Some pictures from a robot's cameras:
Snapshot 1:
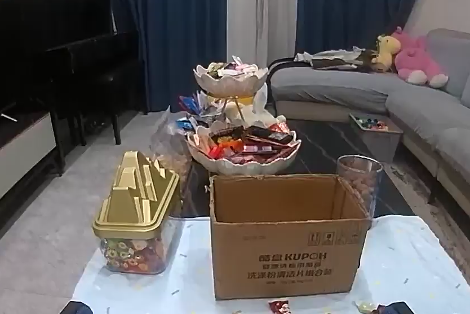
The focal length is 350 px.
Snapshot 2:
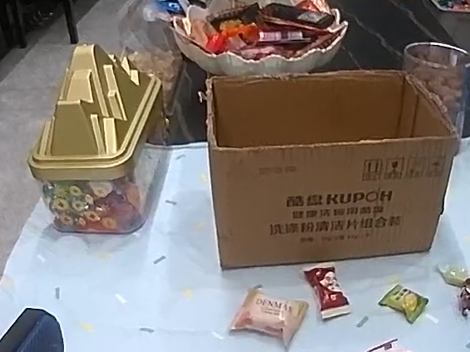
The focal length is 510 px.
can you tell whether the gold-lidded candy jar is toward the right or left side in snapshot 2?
Left
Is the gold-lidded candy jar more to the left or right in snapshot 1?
Left
